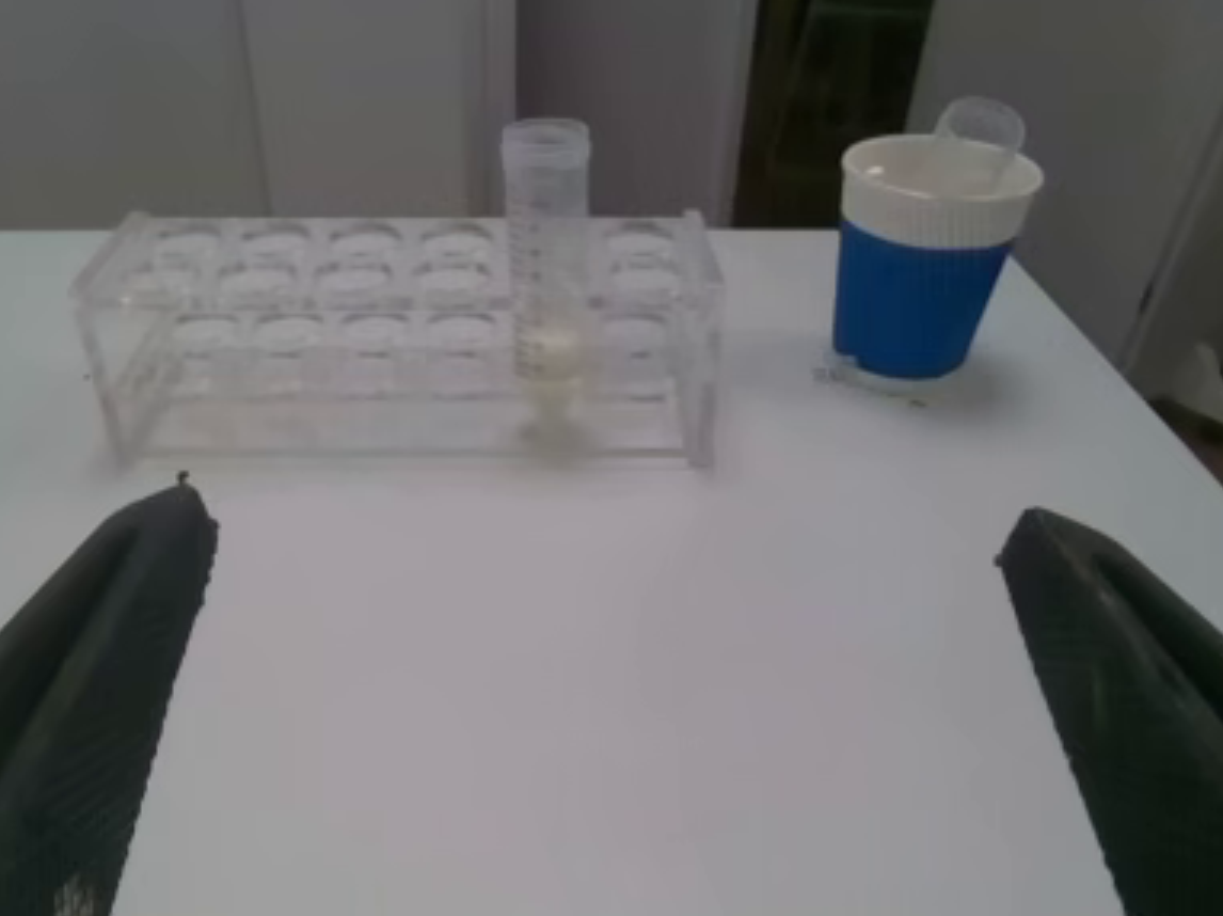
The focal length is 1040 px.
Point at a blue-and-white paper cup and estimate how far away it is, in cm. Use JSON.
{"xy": [936, 193], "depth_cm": 43.2}
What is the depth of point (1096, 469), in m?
0.409
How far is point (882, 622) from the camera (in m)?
0.341
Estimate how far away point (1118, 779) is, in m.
0.098
